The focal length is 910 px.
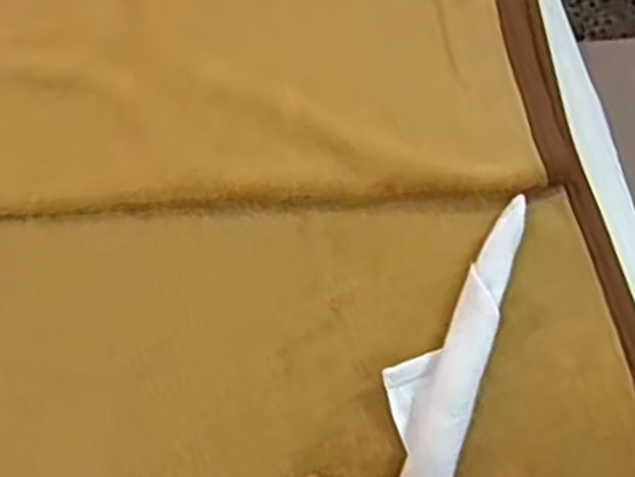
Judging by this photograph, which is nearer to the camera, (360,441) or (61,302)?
(360,441)

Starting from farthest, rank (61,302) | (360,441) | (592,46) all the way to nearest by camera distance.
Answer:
(592,46)
(61,302)
(360,441)

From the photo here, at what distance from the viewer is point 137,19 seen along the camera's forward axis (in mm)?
827

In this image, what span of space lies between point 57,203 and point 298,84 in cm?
21.5

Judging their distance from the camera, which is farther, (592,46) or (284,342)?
(592,46)

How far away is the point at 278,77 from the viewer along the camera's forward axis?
2.598 ft

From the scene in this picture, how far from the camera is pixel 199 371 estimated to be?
27.03 inches

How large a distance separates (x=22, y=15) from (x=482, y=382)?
0.516 meters

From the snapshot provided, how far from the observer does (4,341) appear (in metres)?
0.714

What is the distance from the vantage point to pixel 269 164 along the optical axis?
75.4 cm

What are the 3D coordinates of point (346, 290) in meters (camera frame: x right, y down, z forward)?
(0.023, 0.038, 0.704)

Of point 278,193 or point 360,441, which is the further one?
point 278,193

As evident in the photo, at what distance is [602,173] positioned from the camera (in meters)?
0.759

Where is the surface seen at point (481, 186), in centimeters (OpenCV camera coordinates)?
(13.2, -4.2, 72.8)

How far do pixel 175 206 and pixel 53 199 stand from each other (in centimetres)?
9.7

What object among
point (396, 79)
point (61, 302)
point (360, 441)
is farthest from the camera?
point (396, 79)

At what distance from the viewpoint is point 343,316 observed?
27.38 inches

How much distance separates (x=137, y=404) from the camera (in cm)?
68.1

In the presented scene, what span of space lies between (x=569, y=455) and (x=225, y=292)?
0.915 ft

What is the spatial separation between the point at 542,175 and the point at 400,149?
119 millimetres

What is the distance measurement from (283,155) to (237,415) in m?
0.212

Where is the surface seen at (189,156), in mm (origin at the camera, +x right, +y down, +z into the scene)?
(-102, -68, 766)

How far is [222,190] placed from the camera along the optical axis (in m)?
0.750
